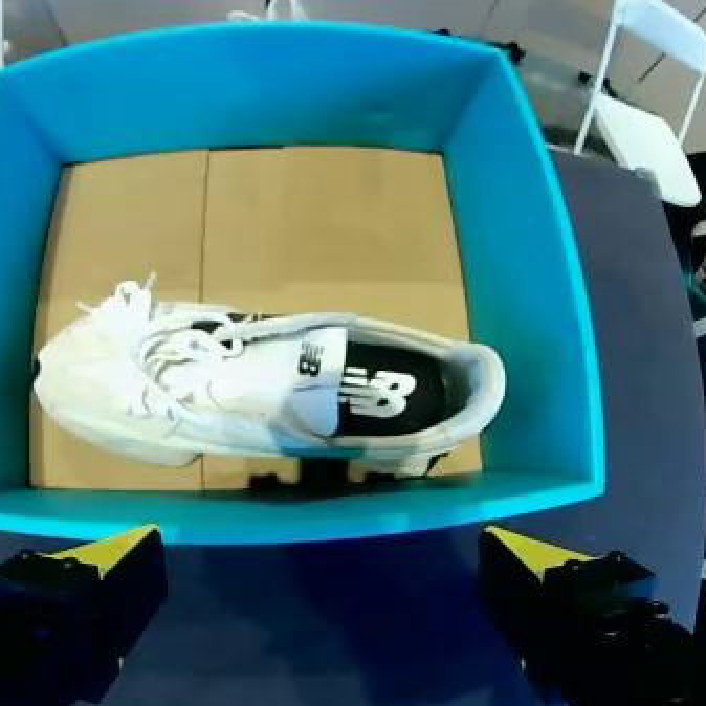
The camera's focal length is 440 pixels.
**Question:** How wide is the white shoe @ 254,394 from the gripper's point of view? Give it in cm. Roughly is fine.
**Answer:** 7 cm or so.

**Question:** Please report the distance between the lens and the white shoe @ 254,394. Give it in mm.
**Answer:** Its depth is about 215 mm.

